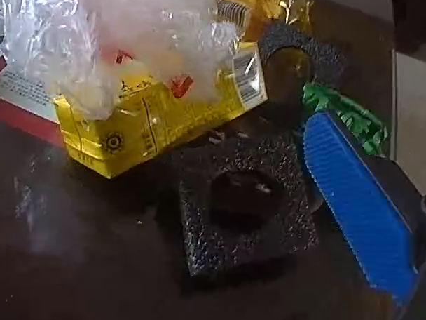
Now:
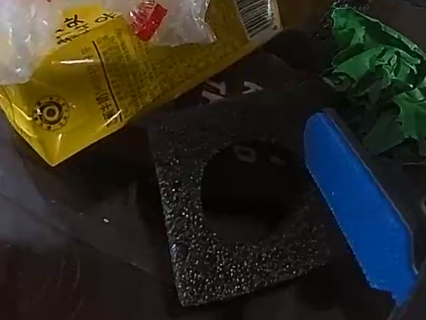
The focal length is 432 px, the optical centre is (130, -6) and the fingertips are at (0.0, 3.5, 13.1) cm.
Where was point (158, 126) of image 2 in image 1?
[180, 155]
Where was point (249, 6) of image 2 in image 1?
[243, 81]
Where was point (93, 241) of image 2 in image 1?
[126, 236]
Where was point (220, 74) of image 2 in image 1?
[221, 126]
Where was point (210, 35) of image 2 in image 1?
[218, 99]
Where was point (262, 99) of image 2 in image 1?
[250, 141]
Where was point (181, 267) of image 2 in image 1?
[193, 247]
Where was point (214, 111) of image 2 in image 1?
[219, 147]
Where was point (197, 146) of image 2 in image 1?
[207, 169]
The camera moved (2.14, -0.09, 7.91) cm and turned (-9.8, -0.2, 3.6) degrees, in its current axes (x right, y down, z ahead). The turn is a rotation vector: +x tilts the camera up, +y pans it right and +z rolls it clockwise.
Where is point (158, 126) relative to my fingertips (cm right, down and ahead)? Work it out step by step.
In image 1: (180, 155)
Lens distortion: too large to triangulate
Depth by eye ≈ 14.1 cm
Right of the camera ≈ 0.9 cm
Down from the camera ≈ 4.5 cm
Offset = (right, down, depth) − fingertips = (0.9, 4.5, 14.1) − (0.0, 3.5, 13.1) = (0.9, 1.0, 1.0) cm
Between the fingers? maybe
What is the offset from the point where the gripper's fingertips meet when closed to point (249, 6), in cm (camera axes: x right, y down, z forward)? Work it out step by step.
In image 1: (243, 81)
Lens distortion: small
Without the rotation = (243, 81) rotated by (9.8, 0.2, -3.6) degrees = (245, -1)
Shift in y = -1 − 6 = -7 px, too small to triangulate
Depth by eye ≈ 18.1 cm
Right of the camera = (x − centre x) × depth / focal length = (249 − 130) × 18.1 / 432 = 5.0 cm
Down from the camera = (y − centre y) × depth / focal length = (6 − (-6)) × 18.1 / 432 = 0.5 cm
Offset = (right, down, depth) − fingertips = (5.0, 0.5, 18.1) − (0.0, 3.5, 13.1) = (5.0, -3.0, 5.0) cm
Between the fingers? no
